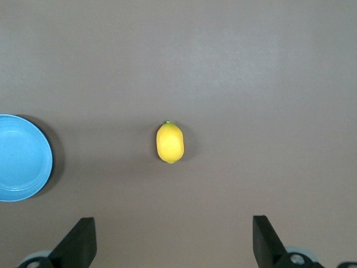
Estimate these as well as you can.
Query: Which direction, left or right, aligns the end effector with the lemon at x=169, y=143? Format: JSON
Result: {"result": "left"}
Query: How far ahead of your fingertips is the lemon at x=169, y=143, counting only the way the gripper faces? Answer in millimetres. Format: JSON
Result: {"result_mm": 397}
